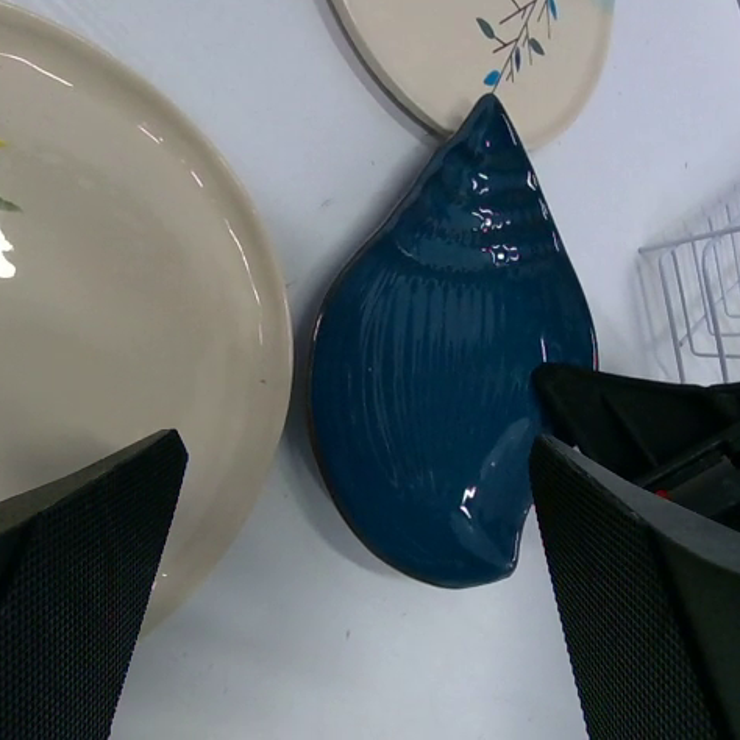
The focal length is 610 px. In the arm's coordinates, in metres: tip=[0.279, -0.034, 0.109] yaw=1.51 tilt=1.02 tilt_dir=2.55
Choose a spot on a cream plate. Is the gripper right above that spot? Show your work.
Cream plate: pixel (53, 303)
Where the gripper would land: (203, 405)
Offset right in the image ~ -0.048 m
Offset up in the image ~ 0.036 m
Image right, in the arm's axes = (cos(yaw), sin(yaw)) = (cos(1.51), sin(1.51)) = (0.061, 0.998)
Image up, in the arm's axes = (-sin(yaw), cos(yaw)) = (-0.998, 0.061)
Move = offset right * image right + offset up * image up = -0.048 * (0.061, 0.998) + 0.036 * (-0.998, 0.061) = (-0.039, -0.046) m
New position = tip + move = (0.279, -0.034) + (-0.039, -0.046) = (0.240, -0.080) m
Length of the move = sqrt((-0.039)**2 + (-0.046)**2) = 0.060 m
Lined up (within 0.02 m)? 0.060 >= 0.02, so no
